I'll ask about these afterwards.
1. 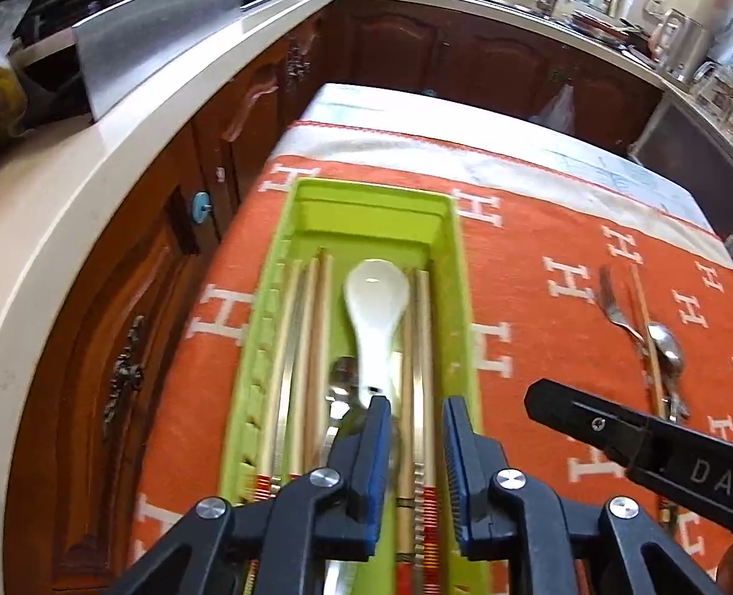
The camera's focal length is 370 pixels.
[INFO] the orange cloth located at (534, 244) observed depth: 31.1 centimeters
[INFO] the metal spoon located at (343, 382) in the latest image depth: 21.0 centimeters
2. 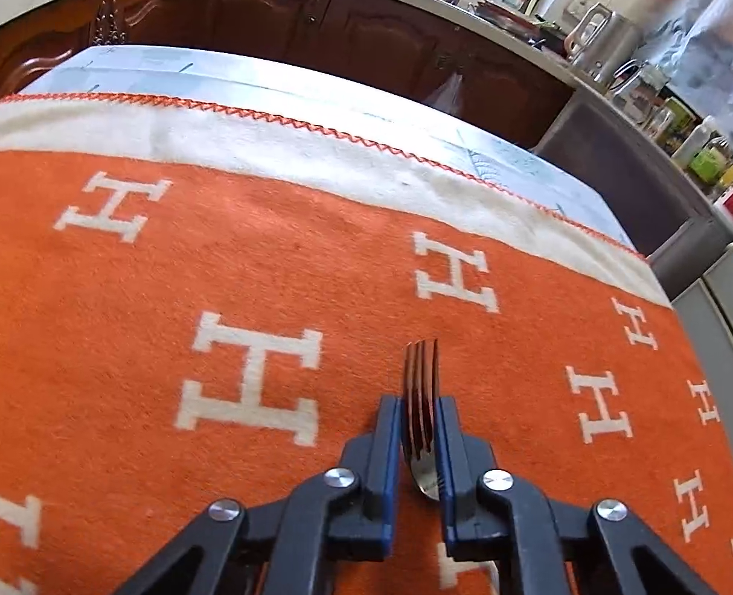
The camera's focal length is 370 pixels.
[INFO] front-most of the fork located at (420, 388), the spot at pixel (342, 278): the fork located at (420, 388)
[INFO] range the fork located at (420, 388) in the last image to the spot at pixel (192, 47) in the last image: 103.8 centimeters
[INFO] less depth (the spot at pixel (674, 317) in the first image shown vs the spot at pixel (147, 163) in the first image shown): the spot at pixel (147, 163) in the first image shown
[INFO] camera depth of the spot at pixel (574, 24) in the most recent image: 102.4 centimeters
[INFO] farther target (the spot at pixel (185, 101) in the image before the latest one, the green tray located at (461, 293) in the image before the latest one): the spot at pixel (185, 101) in the image before the latest one
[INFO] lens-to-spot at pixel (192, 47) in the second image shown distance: 73.0 centimeters
